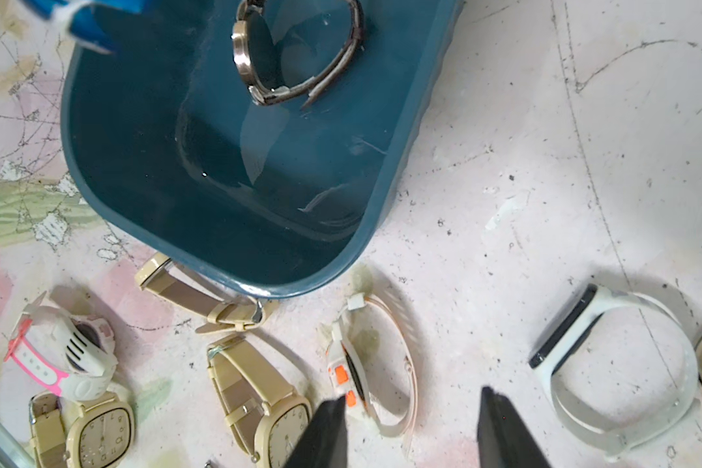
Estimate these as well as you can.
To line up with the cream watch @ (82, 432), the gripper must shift left.
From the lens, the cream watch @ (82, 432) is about 0.244 m away.
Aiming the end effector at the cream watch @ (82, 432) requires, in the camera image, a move down.
